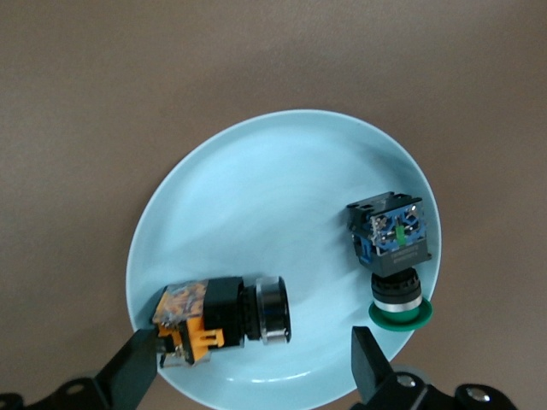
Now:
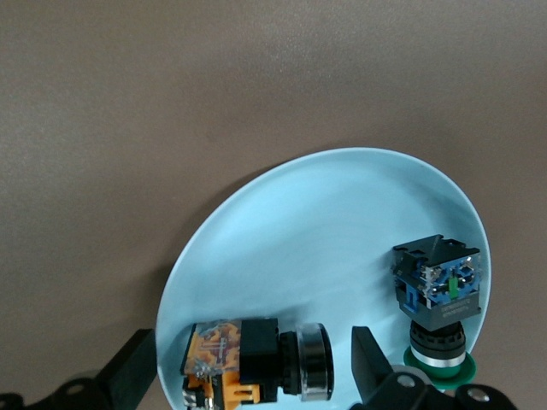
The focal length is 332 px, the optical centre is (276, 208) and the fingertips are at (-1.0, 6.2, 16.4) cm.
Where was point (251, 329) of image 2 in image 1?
[216, 285]
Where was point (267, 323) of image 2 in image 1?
[232, 279]
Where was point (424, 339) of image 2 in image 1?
[381, 287]
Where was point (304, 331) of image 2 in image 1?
[263, 283]
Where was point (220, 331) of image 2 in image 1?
[189, 290]
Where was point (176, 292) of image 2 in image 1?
[144, 254]
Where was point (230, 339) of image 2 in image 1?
[197, 295]
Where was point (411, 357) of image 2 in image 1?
[375, 309]
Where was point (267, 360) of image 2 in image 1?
[229, 307]
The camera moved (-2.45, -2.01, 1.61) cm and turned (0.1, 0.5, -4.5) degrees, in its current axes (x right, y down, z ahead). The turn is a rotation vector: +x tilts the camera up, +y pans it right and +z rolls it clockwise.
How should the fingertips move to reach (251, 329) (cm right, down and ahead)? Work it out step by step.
In image 1: (216, 285)
Lens distortion: small
With the camera's turn undone = (216, 285) rotated by (-0.1, -0.5, 4.5) degrees = (207, 281)
Disparity in y = 281 - 329 = -48 px
Pixels from centre = 281 - 208 = 73 px
Depth = (focal length × move down - pixels from centre × move ahead) / disparity = (332 × (-2.01) - 73 × 1.61) / (-48) = (-667.32 - 117.53) / (-48) = -784.85 / (-48) = 16.4 cm
Right of the camera = (x - centre x) × depth / focal length = (251 - 276) × 16.4 / 332 = -1.2 cm
Down from the camera = (y - centre y) × depth / focal length = (329 - 208) × 16.4 / 332 = 6.0 cm
Offset = (right, down, depth) - fingertips = (-1.2, 6.0, 16.4) - (-1.0, 6.2, 16.4) = (-0.2, -0.2, 0.0) cm
Between the fingers? yes
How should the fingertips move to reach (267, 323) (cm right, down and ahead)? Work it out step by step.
In image 1: (232, 279)
Lens distortion: small
With the camera's turn undone = (232, 279) rotated by (-0.1, -0.5, 4.5) degrees = (224, 276)
Disparity in y = 276 - 323 = -47 px
Pixels from centre = 276 - 208 = 68 px
Depth = (focal length × move down - pixels from centre × move ahead) / disparity = (332 × (-2.01) - 68 × 1.61) / (-47) = (-667.32 - 109.48) / (-47) = -776.8 / (-47) = 16.5 cm
Right of the camera = (x - centre x) × depth / focal length = (267 - 276) × 16.5 / 332 = -0.4 cm
Down from the camera = (y - centre y) × depth / focal length = (323 - 208) × 16.5 / 332 = 5.7 cm
Offset = (right, down, depth) - fingertips = (-0.4, 5.7, 16.5) - (-1.0, 6.2, 16.4) = (0.6, -0.5, 0.1) cm
Between the fingers? yes
